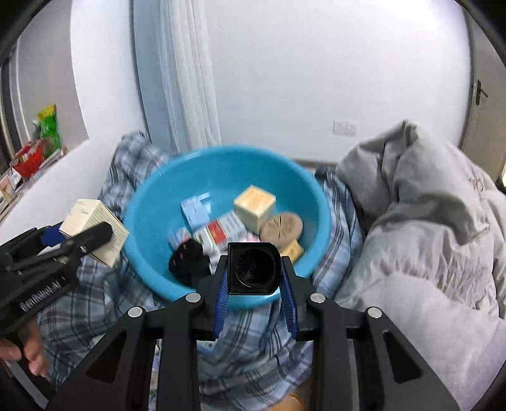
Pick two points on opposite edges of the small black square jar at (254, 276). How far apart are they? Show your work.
True span ≈ 3.2 cm
Opposite edges: (254, 242), (254, 295)
Apparent span = 295 − 242 = 53 px
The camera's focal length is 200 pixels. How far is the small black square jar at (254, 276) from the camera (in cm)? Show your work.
Distance = focal length × true span / apparent span = 200 × 3.2 / 53 = 12.1 cm
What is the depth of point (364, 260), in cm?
20.5
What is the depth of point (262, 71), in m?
0.98
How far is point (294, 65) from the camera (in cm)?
91.7
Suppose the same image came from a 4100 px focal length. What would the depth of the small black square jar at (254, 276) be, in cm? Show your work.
Distance = focal length × true span / apparent span = 4100 × 3.2 / 53 = 247.5 cm
